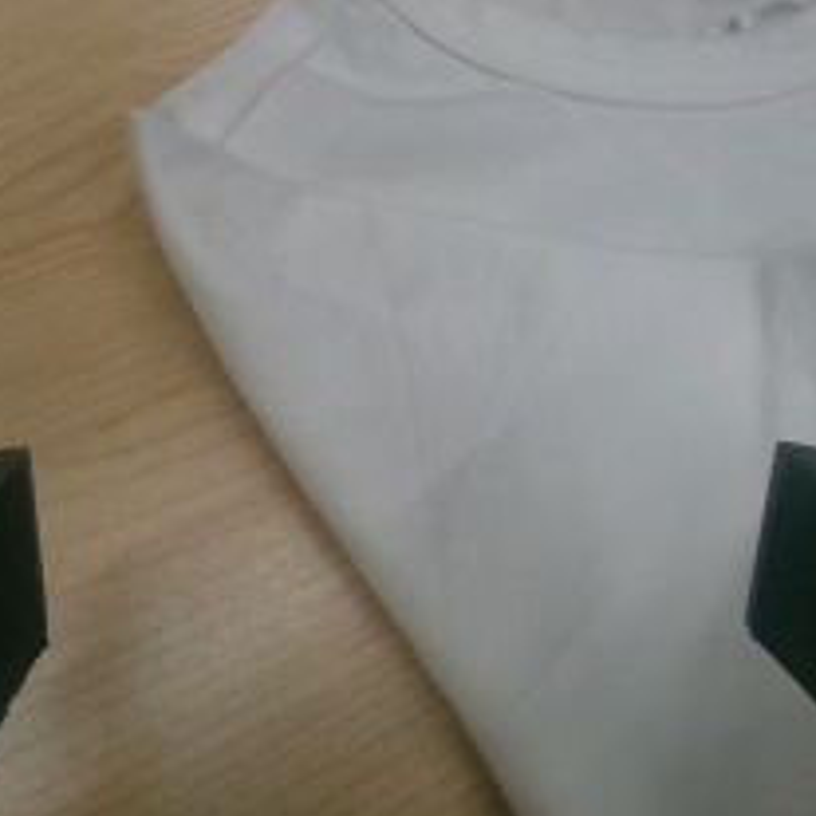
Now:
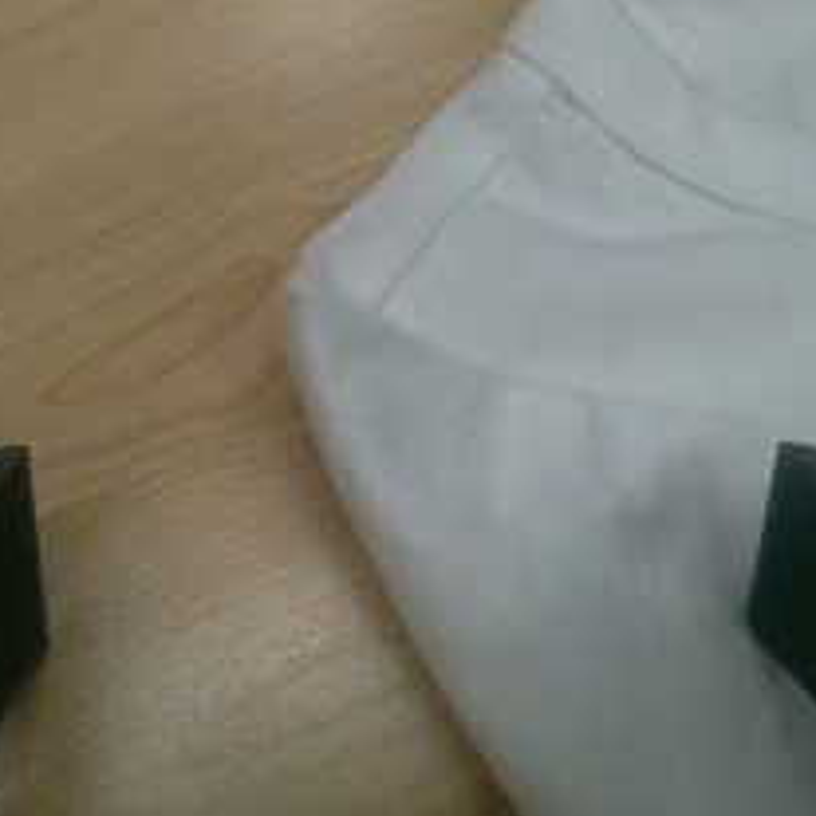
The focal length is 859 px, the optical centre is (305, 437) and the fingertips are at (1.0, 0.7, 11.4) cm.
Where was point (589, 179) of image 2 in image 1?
[384, 53]
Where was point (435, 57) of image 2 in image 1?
out of view
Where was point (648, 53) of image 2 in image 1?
out of view
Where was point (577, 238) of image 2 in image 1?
[372, 97]
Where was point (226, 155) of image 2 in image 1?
[104, 37]
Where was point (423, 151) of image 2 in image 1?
[258, 32]
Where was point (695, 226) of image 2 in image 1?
[464, 88]
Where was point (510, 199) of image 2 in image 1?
[323, 68]
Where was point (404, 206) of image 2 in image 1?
[240, 74]
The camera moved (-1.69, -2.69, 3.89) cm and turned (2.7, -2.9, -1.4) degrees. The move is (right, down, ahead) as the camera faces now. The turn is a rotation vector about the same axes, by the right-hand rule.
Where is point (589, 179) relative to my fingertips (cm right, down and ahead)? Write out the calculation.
Same point in image 1: (384, 53)
Lens distortion: small
Corrected for the turn = (384, 53) rotated by (-2.7, 2.9, 1.4) degrees = (435, 101)
Parallax in x = 435 - 589 = -154 px
Pixels from centre = 435 - 305 = 130 px
Depth = (focal length · move right - pixels from centre · move ahead) / parallax = (859 · (-1.69) - 130 · 3.89) / (-154) = (-1451.71 - 505.7) / (-154) = -1957.41 / (-154) = 12.7 cm
Right of the camera = (x - centre x) · depth / focal length = (589 - 305) · 12.7 / 859 = 4.2 cm
Down from the camera = (y - centre y) · depth / focal length = (179 - 437) · 12.7 / 859 = -3.8 cm
Offset = (right, down, depth) - fingertips = (4.2, -3.8, 12.7) - (1.0, 0.7, 11.4) = (3.2, -4.5, 1.3) cm
Would the fingertips close on that exact spot? no
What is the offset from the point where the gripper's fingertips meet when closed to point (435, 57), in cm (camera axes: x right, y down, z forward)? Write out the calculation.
Same point in image 1: out of view, so can't triangulate
Estimated depth ≈ 13.9 cm
Right of the camera = (x - centre x) · depth / focal length = (435 - 305) · 13.9 / 859 = 2.1 cm
Down from the camera = (y - centre y) · depth / focal length = (57 - 437) · 13.9 / 859 = -6.1 cm
Offset = (right, down, depth) - fingertips = (2.1, -6.1, 13.9) - (1.0, 0.7, 11.4) = (1.1, -6.8, 2.5) cm
Would the fingertips close on that exact spot? no
